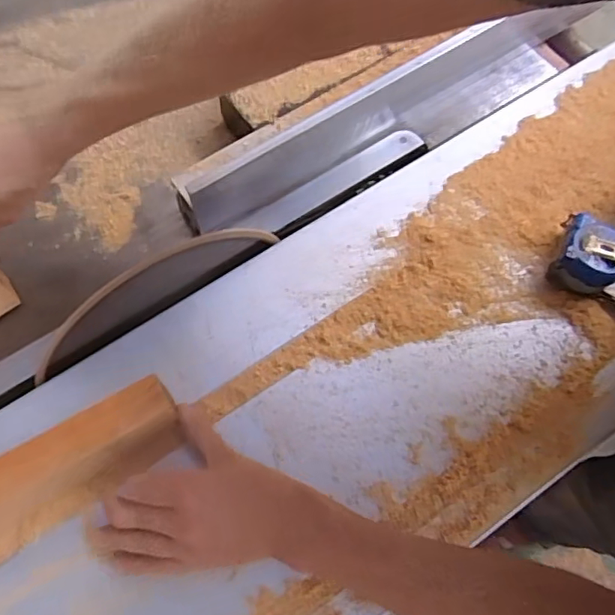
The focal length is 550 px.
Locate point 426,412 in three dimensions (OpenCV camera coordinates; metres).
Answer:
(0.107, 0.095, 0.498)

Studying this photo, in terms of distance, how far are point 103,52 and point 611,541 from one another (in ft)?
2.97

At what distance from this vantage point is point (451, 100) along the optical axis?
635 millimetres

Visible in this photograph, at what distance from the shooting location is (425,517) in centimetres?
46.4

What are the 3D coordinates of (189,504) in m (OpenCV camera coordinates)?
(-0.088, 0.146, 0.397)

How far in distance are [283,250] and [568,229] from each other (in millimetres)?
284

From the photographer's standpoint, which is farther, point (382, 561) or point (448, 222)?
point (448, 222)

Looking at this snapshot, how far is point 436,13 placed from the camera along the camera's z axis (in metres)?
0.33

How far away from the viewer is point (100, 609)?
0.42 meters

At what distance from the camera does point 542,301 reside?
54.6 centimetres

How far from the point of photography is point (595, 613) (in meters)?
0.34

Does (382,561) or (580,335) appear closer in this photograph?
(382,561)

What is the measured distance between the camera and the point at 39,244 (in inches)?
21.46

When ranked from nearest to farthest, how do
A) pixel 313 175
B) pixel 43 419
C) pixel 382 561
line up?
pixel 382 561
pixel 43 419
pixel 313 175

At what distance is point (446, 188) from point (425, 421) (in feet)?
0.82

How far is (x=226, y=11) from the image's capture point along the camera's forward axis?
1.135ft

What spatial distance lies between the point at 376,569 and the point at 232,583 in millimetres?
124

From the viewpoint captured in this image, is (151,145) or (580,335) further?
(151,145)

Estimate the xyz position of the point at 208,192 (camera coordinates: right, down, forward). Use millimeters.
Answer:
(-91, -105, 497)

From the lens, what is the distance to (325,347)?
20.32 inches

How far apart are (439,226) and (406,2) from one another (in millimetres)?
275

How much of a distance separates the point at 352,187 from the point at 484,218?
14.0cm

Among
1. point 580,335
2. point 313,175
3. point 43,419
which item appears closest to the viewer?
point 43,419
